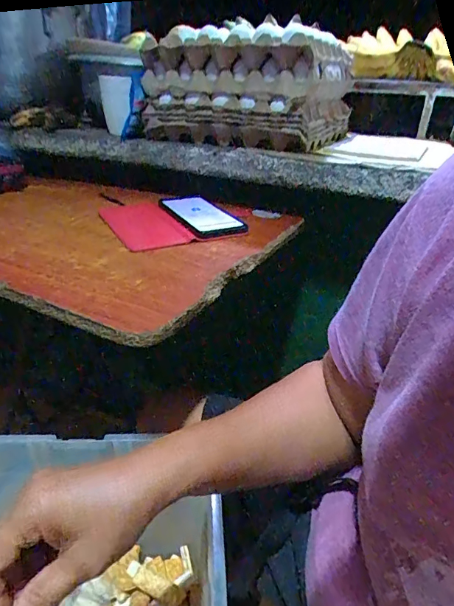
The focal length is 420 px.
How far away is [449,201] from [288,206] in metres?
0.42

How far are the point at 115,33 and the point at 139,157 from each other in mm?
359

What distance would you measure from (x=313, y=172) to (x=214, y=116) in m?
0.18

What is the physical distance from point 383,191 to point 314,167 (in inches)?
4.06

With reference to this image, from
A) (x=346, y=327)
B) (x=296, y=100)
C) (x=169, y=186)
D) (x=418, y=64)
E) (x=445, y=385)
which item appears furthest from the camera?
(x=418, y=64)

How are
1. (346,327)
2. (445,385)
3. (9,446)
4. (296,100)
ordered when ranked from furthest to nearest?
(296,100) > (9,446) > (346,327) > (445,385)

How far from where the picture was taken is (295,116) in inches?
23.69

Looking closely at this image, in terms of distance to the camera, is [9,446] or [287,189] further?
[287,189]

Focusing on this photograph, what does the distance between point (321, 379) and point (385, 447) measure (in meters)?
0.15

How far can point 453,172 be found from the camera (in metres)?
0.24

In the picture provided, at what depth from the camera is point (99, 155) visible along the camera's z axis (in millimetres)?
740

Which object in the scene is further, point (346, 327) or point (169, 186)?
point (169, 186)

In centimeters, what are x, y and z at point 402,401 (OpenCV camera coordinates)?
(9.7, 5.4, 23.4)

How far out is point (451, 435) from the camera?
210 millimetres

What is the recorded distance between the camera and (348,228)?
0.63 m

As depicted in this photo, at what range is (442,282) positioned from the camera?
0.723ft

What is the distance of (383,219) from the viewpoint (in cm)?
60.9

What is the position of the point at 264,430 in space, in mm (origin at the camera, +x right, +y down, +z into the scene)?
(30, 104, 346)

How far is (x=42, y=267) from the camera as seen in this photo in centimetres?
48.5

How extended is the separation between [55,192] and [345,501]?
2.150ft

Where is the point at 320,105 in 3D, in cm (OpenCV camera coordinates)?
(14.5, -30.5, 65.4)

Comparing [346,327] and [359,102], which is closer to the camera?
[346,327]

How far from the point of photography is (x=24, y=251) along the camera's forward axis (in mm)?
527
